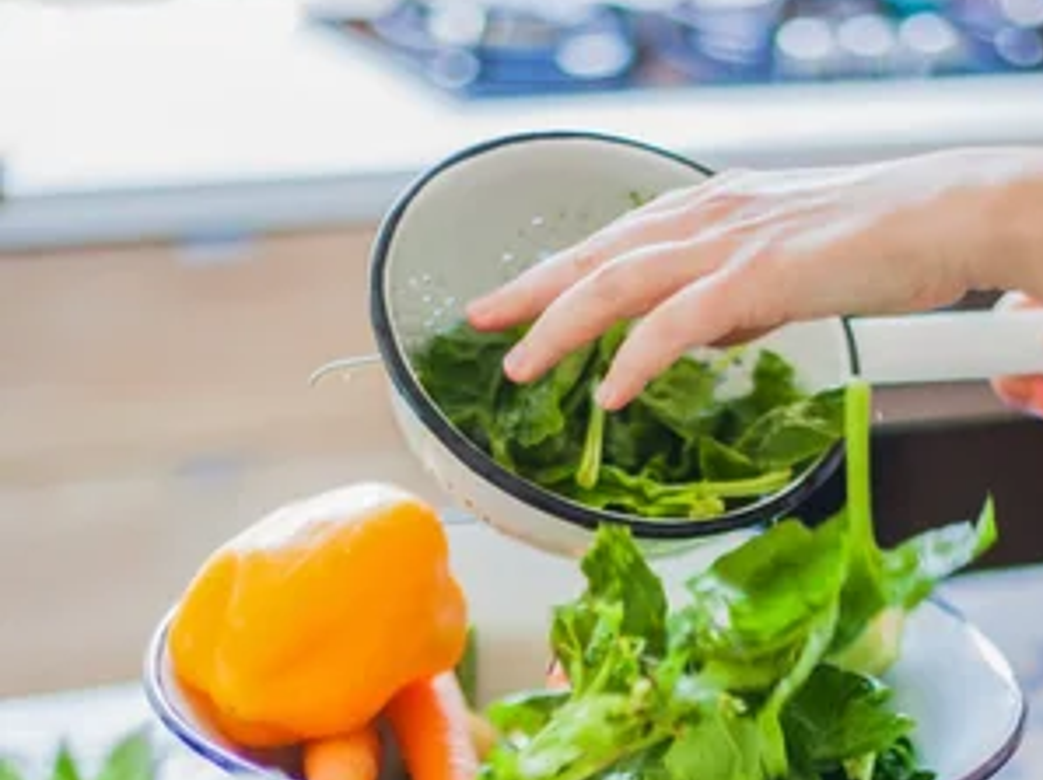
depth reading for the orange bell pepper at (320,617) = 4.1 feet.
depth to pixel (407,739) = 4.2 feet.
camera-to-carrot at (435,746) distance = 4.2 feet.
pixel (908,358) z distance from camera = 4.5 feet.
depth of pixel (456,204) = 4.6 feet.
